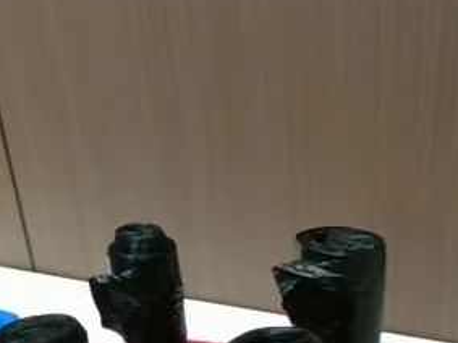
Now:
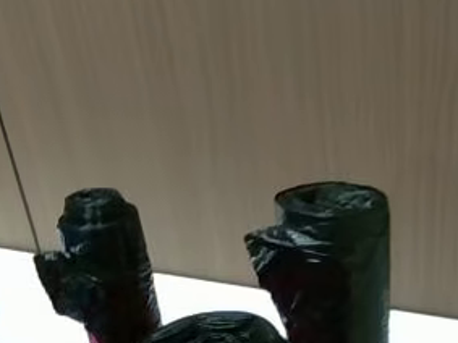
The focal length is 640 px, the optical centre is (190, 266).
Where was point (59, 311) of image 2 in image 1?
[104, 325]
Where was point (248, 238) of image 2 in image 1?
[275, 270]
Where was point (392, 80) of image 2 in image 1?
[369, 136]
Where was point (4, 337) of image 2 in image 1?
out of view
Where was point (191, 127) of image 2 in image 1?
[191, 164]
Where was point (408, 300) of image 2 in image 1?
hidden
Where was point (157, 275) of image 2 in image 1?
hidden
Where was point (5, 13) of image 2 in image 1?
[21, 54]
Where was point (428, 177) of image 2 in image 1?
[395, 217]
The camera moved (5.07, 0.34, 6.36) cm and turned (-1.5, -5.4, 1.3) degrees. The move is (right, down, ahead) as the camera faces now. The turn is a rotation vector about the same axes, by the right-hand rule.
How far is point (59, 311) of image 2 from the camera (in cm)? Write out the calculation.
Same point in image 1: (104, 325)
Lens distortion: small
With the camera's turn undone = (104, 325) rotated by (1.5, 5.4, -1.3) degrees = (166, 309)
Disparity in x = 166 − 59 = 107 px
Pixels from centre = 166 − 190 = -24 px
Depth = (focal length × move right − pixels from centre × move ahead) / disparity = (640 × 5.07 − (-24) × 6.36) / 107 = (3244.8 − (-152.64)) / 107 = 3397.44 / 107 = 31.8 cm
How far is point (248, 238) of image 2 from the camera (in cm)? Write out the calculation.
Same point in image 1: (275, 270)
Lens distortion: small
With the camera's turn undone = (275, 270) rotated by (1.5, 5.4, -1.3) degrees = (337, 251)
Disparity in x = 337 − 248 = 89 px
Pixels from centre = 337 − 190 = 147 px
Depth = (focal length × move right − pixels from centre × move ahead) / disparity = (640 × 5.07 − 147 × 6.36) / 89 = (3244.8 − 934.92) / 89 = 2309.88 / 89 = 26.0 cm
